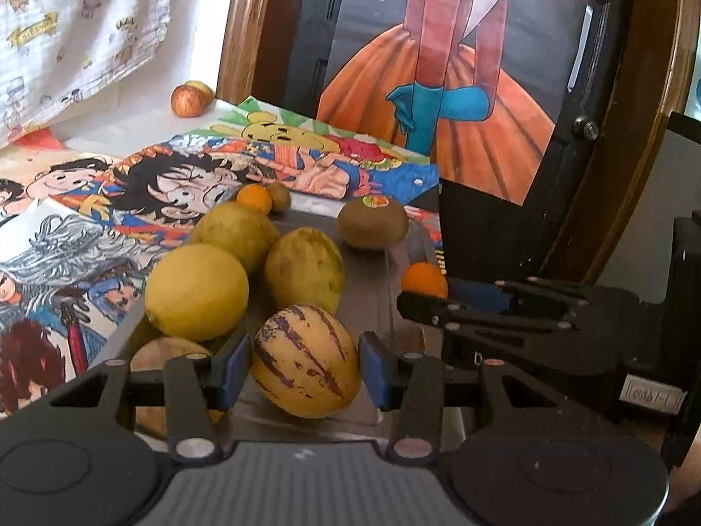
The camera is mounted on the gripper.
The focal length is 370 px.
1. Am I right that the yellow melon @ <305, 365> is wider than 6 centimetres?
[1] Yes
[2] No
2
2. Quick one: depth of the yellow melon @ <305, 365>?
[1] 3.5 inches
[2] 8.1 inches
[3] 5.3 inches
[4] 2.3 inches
3
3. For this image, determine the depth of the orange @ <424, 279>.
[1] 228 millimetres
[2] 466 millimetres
1
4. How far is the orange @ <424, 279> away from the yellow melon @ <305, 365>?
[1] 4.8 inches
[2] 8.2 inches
1
